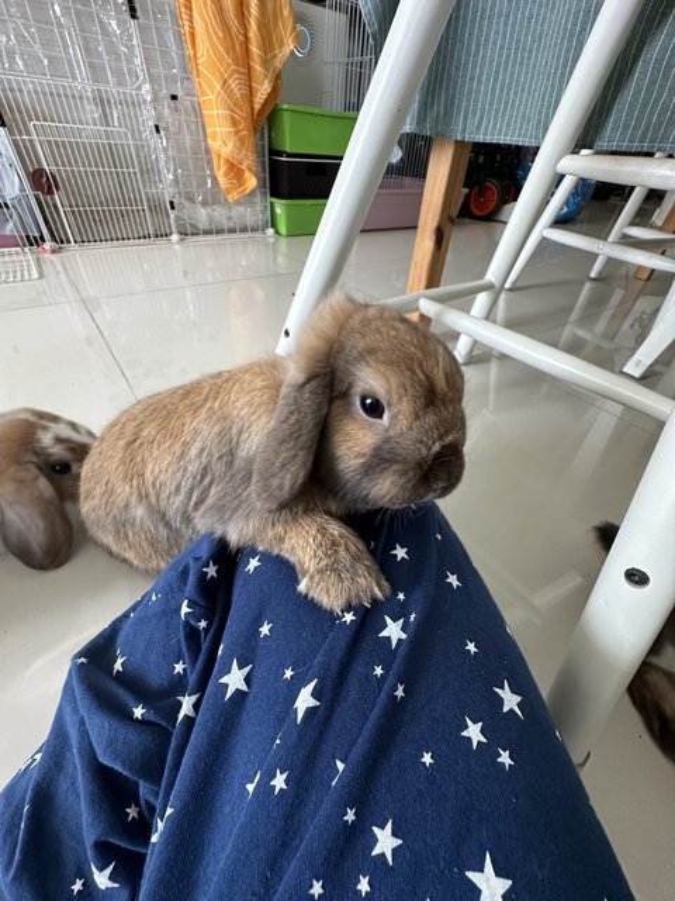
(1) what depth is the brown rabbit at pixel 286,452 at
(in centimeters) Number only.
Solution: 22.1
